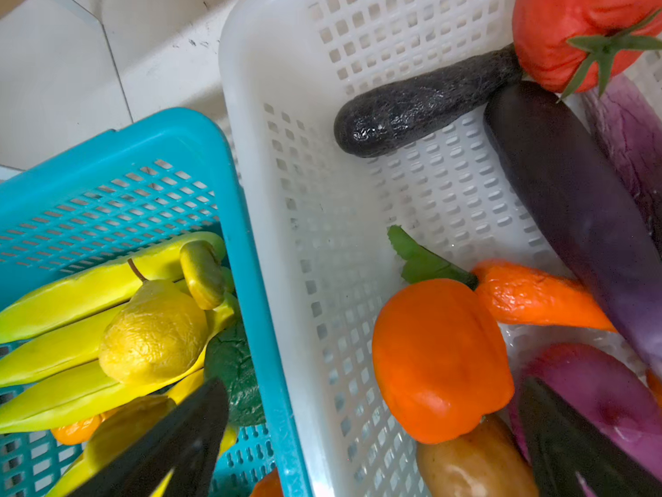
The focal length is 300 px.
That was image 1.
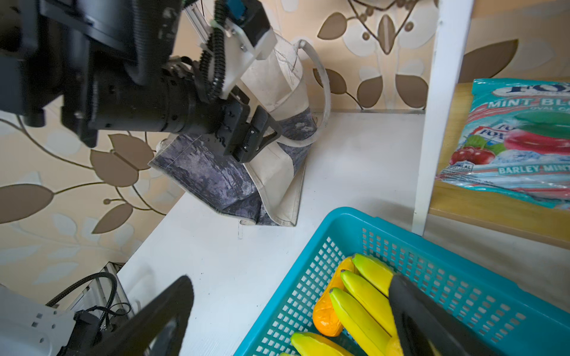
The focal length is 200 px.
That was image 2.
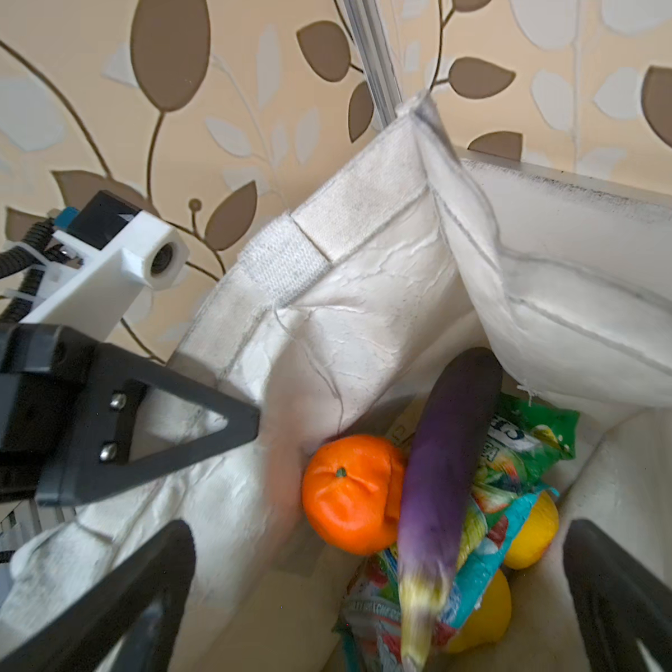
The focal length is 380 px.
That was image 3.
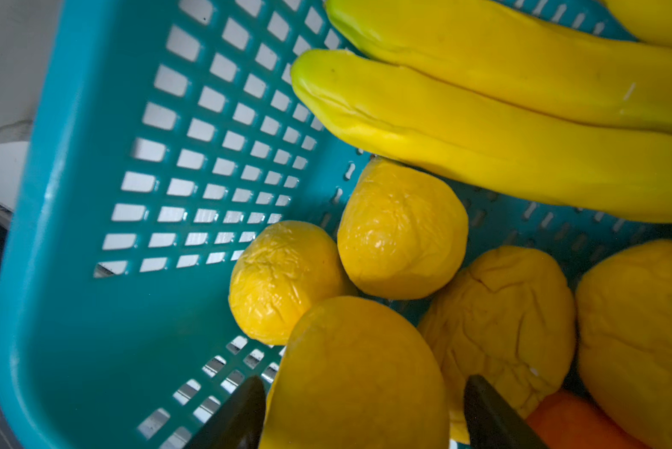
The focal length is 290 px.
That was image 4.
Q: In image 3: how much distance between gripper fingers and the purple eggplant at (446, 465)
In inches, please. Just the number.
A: 4.5
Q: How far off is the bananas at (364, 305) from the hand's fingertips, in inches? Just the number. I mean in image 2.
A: 8.6
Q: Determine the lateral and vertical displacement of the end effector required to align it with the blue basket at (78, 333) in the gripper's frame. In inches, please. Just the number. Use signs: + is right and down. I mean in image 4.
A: (-3.9, -0.5)
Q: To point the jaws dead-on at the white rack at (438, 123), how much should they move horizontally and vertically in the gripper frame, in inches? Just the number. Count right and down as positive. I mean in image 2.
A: (+3.8, -2.2)
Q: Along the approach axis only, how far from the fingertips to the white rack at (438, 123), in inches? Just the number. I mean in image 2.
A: 2.6
